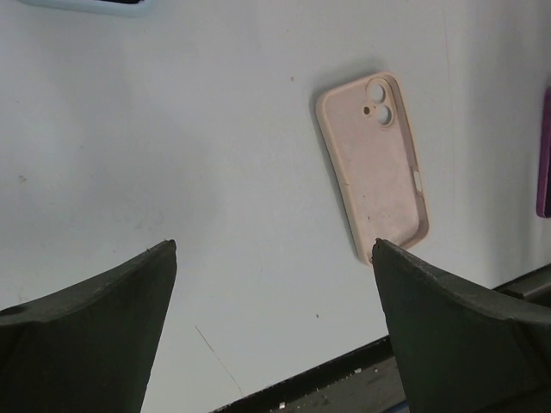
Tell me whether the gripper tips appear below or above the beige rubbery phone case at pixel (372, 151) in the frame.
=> Below
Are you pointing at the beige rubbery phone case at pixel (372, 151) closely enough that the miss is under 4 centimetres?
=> No
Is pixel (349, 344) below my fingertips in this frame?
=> Yes
